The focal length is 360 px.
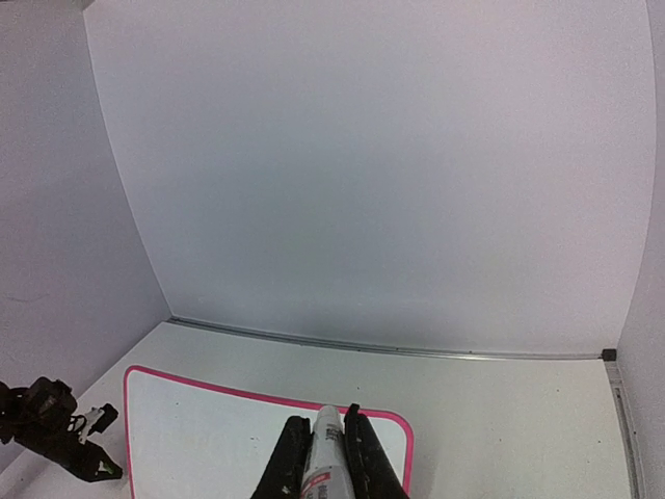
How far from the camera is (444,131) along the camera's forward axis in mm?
504

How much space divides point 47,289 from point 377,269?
2.457 feet

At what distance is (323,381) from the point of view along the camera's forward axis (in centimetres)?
65.6

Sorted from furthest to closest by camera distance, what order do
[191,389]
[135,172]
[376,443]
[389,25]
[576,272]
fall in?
[135,172], [576,272], [389,25], [191,389], [376,443]

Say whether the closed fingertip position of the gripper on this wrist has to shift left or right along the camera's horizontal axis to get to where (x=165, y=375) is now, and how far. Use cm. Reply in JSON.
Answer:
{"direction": "left", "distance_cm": 18.1}

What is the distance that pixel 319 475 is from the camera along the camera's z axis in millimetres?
67

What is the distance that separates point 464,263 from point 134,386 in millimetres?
538

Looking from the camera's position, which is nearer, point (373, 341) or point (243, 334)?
point (373, 341)

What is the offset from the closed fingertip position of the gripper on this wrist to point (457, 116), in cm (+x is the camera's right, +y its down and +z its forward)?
(19.8, -25.2, 39.2)

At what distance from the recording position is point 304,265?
2.384 ft

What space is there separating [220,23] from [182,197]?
15.80 inches

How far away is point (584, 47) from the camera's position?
0.356 metres

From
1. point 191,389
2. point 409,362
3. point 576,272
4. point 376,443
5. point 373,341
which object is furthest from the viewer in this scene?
point 373,341

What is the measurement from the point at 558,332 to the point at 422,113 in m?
0.467

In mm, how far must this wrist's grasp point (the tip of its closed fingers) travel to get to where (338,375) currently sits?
600

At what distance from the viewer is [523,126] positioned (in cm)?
45.0

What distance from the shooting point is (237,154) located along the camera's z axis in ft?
2.203

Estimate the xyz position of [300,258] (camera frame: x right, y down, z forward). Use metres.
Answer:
(-0.047, 0.015, 0.723)

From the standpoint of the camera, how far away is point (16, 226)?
587 millimetres

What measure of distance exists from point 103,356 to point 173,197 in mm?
463

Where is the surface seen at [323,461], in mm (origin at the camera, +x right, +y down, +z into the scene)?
(0, 48, 72)

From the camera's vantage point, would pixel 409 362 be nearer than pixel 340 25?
No

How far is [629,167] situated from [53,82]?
1187mm

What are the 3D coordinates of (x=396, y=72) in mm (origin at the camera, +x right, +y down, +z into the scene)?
(110, -271, 491)

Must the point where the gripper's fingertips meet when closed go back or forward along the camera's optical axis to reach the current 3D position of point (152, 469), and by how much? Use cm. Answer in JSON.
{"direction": "forward", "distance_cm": 25.0}

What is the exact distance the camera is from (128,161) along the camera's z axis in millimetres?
815
